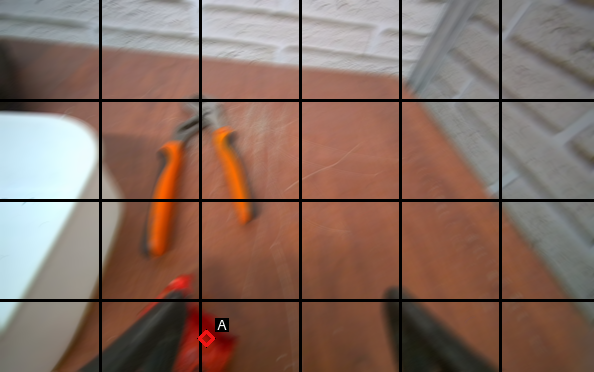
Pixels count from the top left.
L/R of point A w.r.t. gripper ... left
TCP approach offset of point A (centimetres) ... 0.6
